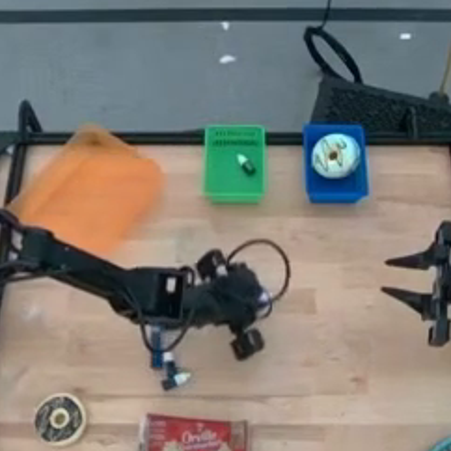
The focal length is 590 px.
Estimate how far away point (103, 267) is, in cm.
77.2
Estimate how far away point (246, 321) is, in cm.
92.7
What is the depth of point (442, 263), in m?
0.88
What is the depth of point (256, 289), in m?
0.89
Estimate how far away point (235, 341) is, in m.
0.93
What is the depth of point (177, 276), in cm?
85.4
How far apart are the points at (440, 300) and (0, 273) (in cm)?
60.1
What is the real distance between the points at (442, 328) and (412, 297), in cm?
6.1
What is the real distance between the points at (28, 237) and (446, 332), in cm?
56.5
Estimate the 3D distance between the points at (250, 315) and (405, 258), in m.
0.25
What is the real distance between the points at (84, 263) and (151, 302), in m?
0.12
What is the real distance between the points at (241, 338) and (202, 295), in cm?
15.1
